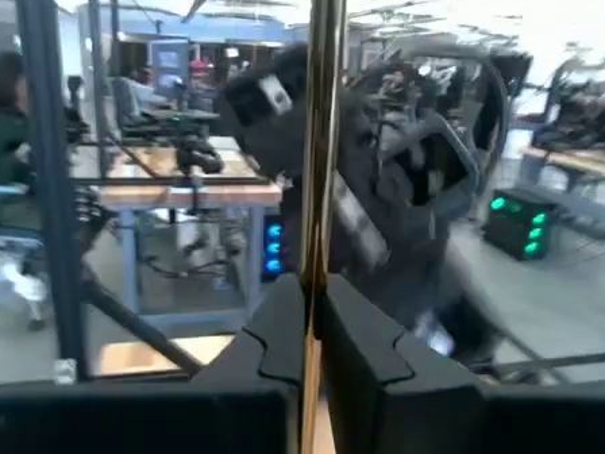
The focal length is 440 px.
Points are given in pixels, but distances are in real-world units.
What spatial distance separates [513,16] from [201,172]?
2843 mm

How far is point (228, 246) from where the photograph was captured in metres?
2.895

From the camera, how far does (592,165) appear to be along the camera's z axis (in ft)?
10.624

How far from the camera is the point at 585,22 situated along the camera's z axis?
336.3 cm

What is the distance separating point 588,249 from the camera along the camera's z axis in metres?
3.804

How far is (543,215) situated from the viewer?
11.532 ft

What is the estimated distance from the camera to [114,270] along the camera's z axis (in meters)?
2.727

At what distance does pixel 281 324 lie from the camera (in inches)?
3.05

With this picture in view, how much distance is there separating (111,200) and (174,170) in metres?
0.375

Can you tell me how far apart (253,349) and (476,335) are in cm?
19.6

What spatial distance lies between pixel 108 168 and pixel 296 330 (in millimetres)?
2265

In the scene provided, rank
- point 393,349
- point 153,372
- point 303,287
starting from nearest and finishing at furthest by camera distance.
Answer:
point 393,349
point 303,287
point 153,372

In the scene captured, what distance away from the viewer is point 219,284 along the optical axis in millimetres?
2470

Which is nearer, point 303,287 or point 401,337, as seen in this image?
point 401,337

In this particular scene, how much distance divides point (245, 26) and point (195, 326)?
256.1 centimetres

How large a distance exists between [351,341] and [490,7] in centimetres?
403.3

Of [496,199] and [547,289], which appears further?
[496,199]

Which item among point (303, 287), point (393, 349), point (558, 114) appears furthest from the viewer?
point (558, 114)

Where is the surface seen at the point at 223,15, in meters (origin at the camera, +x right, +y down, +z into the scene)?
(-0.638, -1.695, 3.451)

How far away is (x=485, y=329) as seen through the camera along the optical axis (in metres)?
0.238

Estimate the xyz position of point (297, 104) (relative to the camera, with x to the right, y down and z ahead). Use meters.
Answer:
(-0.003, -0.065, 0.233)

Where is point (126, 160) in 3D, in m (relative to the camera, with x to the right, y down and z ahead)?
(-0.912, -0.345, 2.201)
